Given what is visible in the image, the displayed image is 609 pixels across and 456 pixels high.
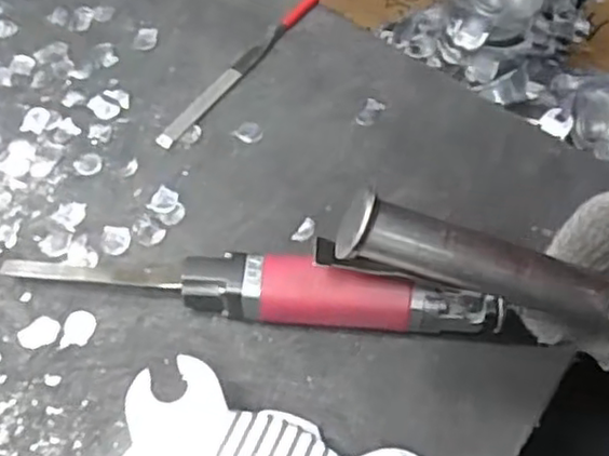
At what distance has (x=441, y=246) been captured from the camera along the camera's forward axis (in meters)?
0.245

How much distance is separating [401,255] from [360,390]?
0.132 meters

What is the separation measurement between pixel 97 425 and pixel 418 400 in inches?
6.00

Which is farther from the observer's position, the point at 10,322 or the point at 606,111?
the point at 606,111

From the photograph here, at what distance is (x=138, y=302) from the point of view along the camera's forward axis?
38.1 cm

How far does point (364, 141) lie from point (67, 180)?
0.172 meters

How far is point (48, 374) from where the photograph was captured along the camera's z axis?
0.360 m

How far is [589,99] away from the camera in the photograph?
108.4cm

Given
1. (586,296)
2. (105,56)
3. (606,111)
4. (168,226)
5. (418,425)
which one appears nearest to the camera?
(586,296)

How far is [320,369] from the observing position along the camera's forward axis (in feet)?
1.187

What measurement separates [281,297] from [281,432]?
0.069 metres

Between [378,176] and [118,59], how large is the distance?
7.21 inches

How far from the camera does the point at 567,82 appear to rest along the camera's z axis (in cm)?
108.0

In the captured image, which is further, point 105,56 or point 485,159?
point 105,56

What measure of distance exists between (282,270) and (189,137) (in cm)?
11.8

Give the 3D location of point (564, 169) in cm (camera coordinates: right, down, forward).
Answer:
(14.7, -3.3, 41.4)

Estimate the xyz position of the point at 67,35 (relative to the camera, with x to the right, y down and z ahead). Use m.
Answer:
(-0.153, -0.125, 0.474)

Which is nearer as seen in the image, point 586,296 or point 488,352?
point 586,296

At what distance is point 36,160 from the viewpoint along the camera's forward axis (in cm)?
42.4

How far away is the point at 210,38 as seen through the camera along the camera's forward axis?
0.475 m

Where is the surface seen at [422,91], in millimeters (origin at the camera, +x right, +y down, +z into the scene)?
(73, -84, 450)

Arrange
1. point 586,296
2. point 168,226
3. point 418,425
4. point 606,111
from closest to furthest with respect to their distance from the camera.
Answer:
point 586,296 < point 418,425 < point 168,226 < point 606,111

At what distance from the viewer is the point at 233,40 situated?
473mm
